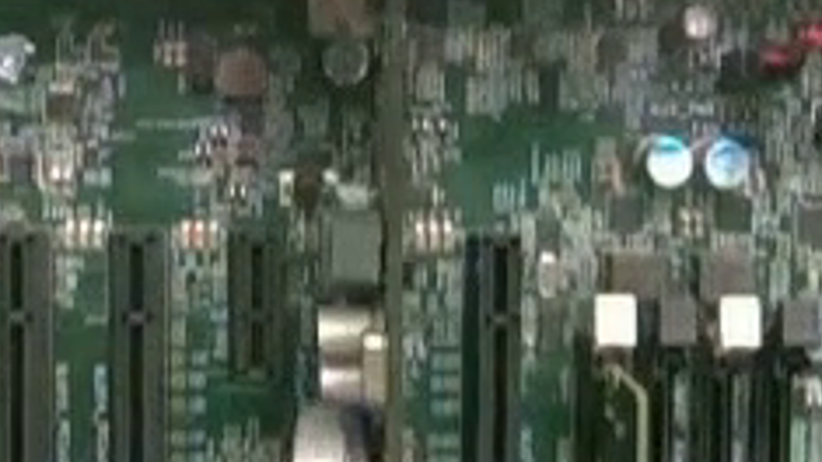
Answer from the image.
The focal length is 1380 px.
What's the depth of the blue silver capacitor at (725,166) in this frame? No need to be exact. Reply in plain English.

Close to 23 cm.

